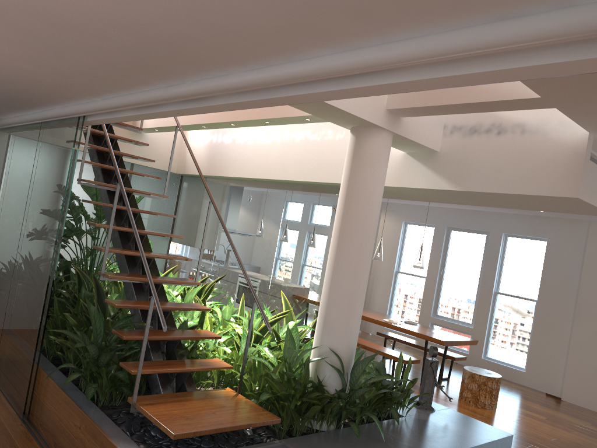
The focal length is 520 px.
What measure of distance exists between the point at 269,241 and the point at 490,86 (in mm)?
3306

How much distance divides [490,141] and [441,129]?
1.46 feet

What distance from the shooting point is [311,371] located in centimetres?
383

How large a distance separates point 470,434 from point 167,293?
305cm

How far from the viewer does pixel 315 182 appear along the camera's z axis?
5324 millimetres

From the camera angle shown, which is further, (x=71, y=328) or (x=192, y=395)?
(x=71, y=328)

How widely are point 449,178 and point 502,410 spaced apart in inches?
148

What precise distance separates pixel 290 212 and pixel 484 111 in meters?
2.75

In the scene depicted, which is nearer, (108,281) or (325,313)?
(325,313)

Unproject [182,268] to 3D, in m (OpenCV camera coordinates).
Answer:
(-1.61, 0.62, 7.19)

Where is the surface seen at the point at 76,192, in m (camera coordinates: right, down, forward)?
(-2.84, -0.40, 6.60)

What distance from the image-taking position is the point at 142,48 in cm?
213

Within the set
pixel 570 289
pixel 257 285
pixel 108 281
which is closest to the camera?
pixel 108 281

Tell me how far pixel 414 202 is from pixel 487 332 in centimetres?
259

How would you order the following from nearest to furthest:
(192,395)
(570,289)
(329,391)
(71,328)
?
1. (192,395)
2. (329,391)
3. (71,328)
4. (570,289)

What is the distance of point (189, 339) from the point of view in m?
3.69

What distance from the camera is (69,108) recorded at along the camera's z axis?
146 inches

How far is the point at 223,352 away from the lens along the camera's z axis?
14.5 feet

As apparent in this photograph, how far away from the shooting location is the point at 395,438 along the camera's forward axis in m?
3.76

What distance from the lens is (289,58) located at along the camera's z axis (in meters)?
1.94

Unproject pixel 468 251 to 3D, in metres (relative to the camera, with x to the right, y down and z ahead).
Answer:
(3.02, 0.48, 9.18)

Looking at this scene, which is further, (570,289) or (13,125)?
(570,289)

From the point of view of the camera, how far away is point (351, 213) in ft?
12.4
